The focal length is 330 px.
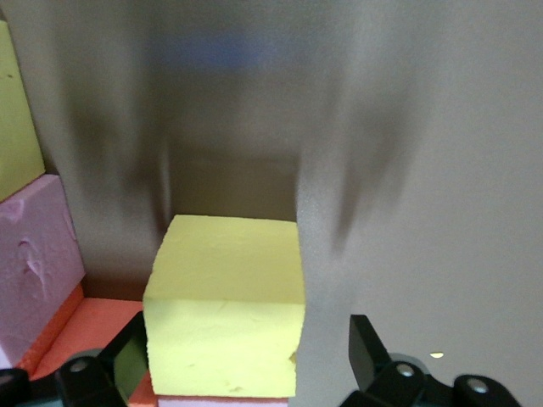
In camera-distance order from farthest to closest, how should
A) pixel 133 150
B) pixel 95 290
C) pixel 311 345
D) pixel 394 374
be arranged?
pixel 311 345
pixel 95 290
pixel 133 150
pixel 394 374

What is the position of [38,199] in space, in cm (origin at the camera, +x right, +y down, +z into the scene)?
(-10.4, -0.3, 14.4)

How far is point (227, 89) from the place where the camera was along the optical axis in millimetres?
139

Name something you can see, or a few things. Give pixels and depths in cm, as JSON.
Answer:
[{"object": "yellow block", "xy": [226, 297], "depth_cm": 11.8}]

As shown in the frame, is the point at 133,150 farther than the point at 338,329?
No

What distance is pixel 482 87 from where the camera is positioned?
0.453 ft

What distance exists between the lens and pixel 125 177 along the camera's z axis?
0.158 metres

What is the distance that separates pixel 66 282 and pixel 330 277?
0.463 feet

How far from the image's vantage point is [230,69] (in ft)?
0.443

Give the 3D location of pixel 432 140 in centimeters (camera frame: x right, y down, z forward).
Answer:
(7.2, -3.0, 14.9)

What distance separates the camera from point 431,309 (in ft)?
0.655

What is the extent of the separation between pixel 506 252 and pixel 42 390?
21.7 centimetres

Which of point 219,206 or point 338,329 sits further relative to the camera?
point 338,329

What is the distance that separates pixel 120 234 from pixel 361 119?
13.4 cm

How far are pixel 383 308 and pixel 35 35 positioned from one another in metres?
0.218

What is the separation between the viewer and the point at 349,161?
15.4 cm

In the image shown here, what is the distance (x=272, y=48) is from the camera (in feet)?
0.431

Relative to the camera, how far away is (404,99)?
0.462 ft
